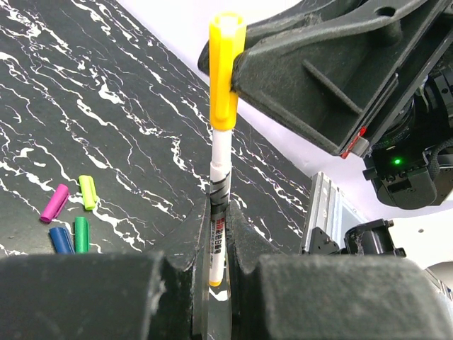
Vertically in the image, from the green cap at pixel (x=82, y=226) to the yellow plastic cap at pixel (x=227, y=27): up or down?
up

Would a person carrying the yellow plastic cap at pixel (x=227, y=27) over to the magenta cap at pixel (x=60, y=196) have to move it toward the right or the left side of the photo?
left

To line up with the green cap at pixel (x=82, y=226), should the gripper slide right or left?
left

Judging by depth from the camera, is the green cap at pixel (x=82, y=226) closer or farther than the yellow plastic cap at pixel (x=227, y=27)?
farther

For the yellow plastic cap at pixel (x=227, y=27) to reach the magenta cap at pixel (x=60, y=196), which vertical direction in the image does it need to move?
down

